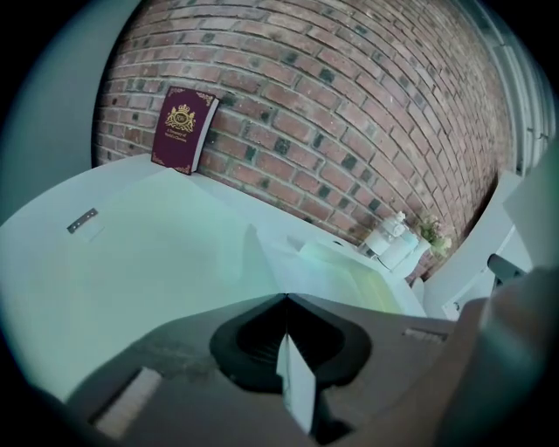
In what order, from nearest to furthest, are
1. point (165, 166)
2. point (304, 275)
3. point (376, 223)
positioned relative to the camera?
point (304, 275)
point (165, 166)
point (376, 223)

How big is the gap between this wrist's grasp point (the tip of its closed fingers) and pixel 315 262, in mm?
193

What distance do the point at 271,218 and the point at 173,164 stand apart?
31.6 cm

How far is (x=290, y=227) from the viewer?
358 millimetres

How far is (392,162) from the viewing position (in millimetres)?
325

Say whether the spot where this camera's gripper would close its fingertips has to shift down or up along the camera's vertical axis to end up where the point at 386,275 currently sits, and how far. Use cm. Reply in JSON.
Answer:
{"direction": "down", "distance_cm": 12.3}

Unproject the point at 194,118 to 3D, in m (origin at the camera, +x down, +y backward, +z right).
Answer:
(-0.262, -0.230, -0.212)

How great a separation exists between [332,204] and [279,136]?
0.846 feet

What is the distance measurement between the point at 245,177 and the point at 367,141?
1.206 ft

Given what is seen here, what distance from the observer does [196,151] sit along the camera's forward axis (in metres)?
0.28

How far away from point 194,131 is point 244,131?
4.97 inches

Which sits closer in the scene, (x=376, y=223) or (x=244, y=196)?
(x=244, y=196)

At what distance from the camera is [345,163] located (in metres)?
0.34

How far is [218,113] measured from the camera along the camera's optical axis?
26.4cm

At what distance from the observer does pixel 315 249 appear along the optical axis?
0.27 m

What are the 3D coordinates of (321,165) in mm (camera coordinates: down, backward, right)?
(-173, -346, 112)

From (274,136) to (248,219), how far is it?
22.7 cm

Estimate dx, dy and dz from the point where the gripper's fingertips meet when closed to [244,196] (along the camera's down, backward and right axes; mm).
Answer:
(-138, -257, -114)

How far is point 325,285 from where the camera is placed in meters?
0.25

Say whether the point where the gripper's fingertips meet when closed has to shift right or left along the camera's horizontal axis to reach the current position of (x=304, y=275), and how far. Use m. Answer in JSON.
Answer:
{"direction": "right", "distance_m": 0.036}

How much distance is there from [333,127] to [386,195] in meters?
0.30

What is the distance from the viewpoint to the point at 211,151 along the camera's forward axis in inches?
12.56

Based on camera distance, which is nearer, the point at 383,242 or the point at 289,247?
the point at 289,247

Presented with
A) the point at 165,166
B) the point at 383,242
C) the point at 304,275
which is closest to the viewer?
the point at 304,275

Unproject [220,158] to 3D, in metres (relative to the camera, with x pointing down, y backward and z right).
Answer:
(-0.193, -0.331, -0.175)

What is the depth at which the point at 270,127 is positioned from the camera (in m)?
0.29

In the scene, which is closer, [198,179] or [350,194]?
[198,179]
